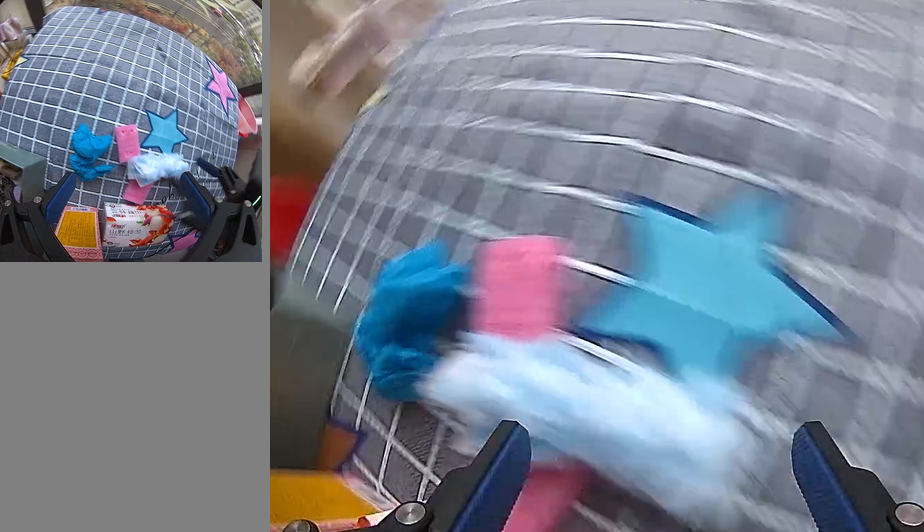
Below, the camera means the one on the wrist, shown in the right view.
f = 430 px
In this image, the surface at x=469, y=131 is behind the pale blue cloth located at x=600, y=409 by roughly 5.4 in.
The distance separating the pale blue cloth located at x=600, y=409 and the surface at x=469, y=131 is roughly 9.7 in.
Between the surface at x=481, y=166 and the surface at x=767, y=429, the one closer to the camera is the surface at x=767, y=429.
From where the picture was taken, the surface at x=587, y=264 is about 9.4 in away.
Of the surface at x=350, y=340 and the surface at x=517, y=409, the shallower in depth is the surface at x=517, y=409.
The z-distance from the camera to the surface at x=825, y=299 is 7.2 in.
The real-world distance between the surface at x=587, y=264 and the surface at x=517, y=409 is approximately 3.5 in.
